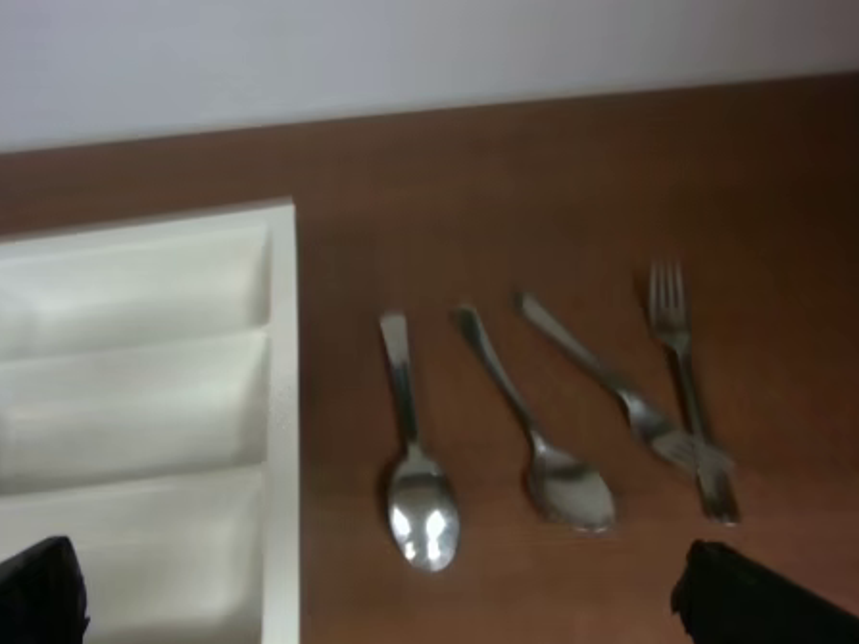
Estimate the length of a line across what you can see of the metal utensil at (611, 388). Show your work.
Real span ≈ 14.9 cm
Endpoints: (522, 314), (698, 461)
Apparent span = √((698 − 522)² + (461 − 314)²) = 229 px
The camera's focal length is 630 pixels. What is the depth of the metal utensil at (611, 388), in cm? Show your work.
Depth = focal length × real span ÷ apparent span = 630 × 14.9 ÷ 229 = 41.0 cm
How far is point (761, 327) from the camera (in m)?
0.432
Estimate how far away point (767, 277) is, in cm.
45.8
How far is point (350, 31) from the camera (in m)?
0.571
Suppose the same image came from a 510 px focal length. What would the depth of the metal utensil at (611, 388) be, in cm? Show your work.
Depth = focal length × real span ÷ apparent span = 510 × 14.9 ÷ 229 = 33.2 cm
